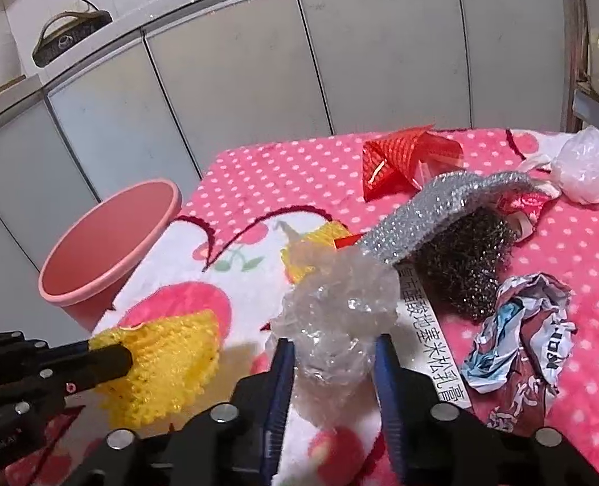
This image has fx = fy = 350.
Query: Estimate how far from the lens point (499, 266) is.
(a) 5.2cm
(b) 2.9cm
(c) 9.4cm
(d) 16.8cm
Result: d
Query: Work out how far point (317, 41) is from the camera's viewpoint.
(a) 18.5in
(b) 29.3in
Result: b
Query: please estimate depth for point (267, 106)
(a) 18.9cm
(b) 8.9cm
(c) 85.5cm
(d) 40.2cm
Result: c
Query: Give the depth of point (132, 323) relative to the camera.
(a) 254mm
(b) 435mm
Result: a
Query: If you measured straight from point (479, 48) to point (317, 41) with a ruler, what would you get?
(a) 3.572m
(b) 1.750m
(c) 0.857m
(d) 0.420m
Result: d
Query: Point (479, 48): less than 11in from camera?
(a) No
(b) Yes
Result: a
